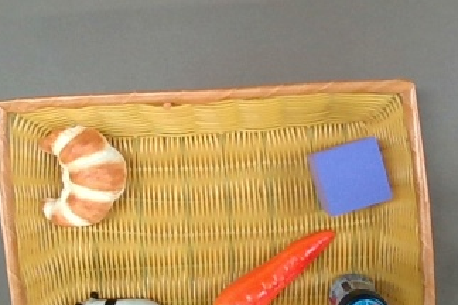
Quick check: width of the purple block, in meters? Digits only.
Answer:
0.065
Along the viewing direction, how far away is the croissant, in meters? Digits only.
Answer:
0.519
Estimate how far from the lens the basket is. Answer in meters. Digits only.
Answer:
0.570
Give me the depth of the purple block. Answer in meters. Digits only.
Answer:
0.507
